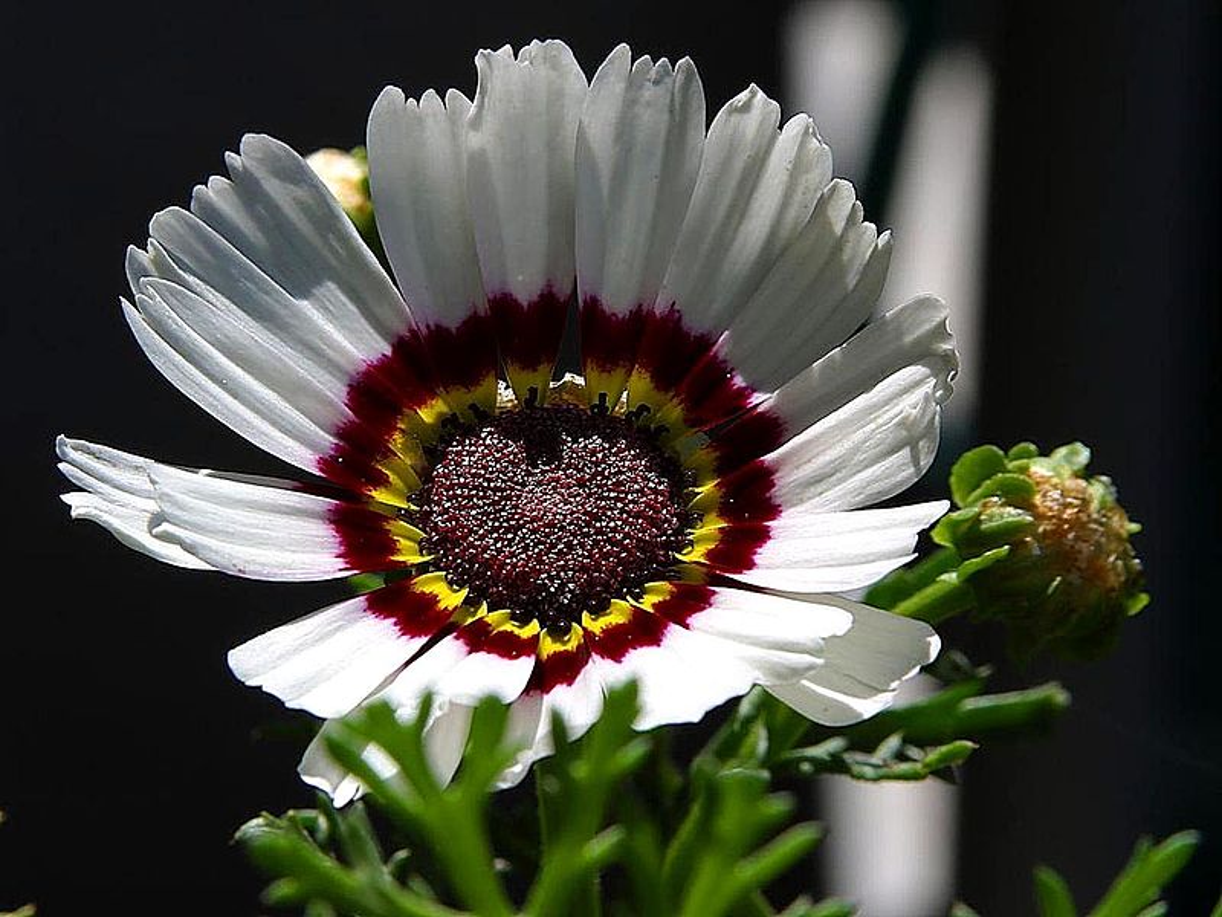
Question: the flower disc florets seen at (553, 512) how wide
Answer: 2.0 centimeters

